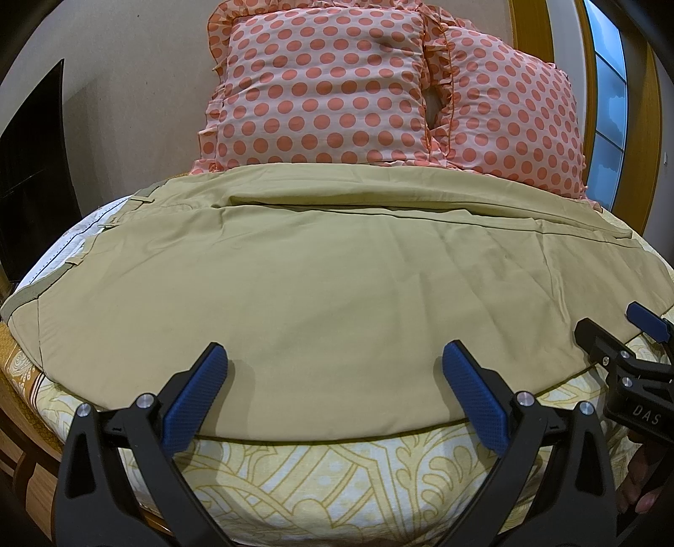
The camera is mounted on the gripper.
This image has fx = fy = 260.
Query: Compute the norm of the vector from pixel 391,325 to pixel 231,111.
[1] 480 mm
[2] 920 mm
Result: [1] 480 mm
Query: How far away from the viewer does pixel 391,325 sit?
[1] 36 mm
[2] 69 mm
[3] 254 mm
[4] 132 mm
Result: [4] 132 mm
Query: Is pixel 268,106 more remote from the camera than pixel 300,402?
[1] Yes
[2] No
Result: [1] Yes
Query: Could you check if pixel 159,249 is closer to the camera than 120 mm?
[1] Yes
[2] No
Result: [2] No
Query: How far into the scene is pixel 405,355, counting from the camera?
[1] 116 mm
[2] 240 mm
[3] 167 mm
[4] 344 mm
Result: [1] 116 mm
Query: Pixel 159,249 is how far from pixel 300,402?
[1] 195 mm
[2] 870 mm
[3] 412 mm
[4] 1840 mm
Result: [1] 195 mm
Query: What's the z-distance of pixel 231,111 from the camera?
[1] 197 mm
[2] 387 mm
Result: [2] 387 mm
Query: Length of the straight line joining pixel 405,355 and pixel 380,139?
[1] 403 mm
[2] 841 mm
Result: [1] 403 mm
